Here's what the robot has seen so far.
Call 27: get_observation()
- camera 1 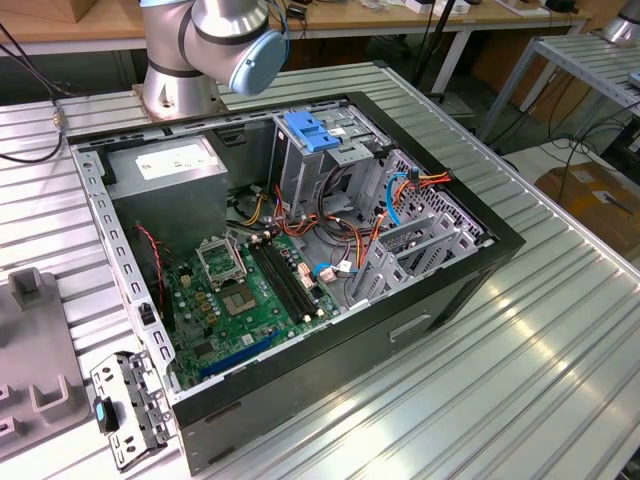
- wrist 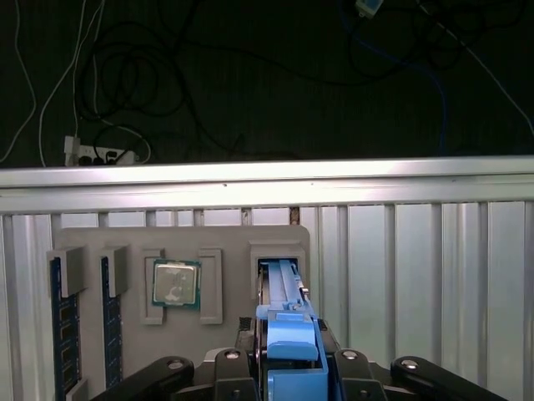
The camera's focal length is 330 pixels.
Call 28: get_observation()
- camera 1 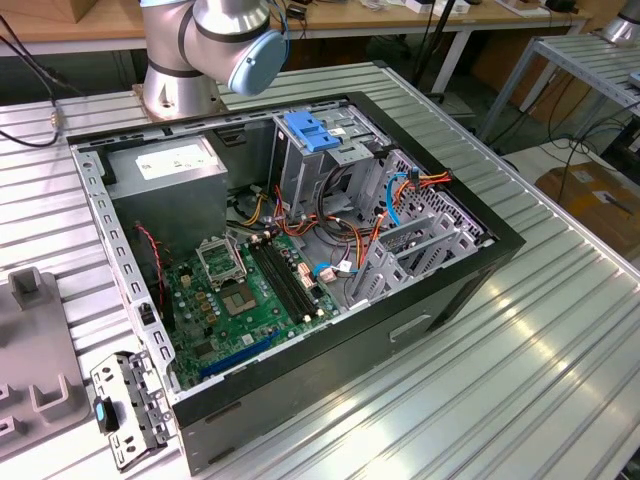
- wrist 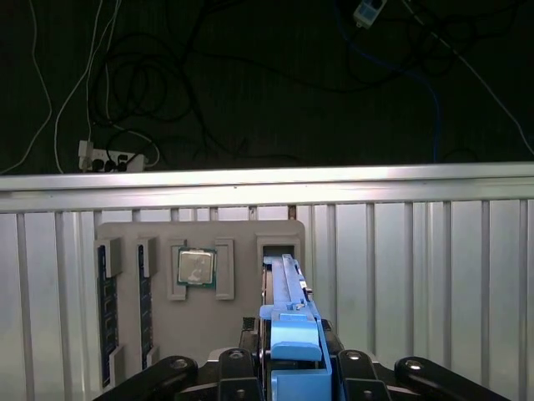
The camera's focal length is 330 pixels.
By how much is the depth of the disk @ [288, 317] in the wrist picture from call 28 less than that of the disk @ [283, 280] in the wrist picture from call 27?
6 centimeters

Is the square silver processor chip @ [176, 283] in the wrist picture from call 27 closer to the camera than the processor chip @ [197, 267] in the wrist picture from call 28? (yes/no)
Yes

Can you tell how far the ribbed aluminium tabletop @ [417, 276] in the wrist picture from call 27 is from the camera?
28 centimeters

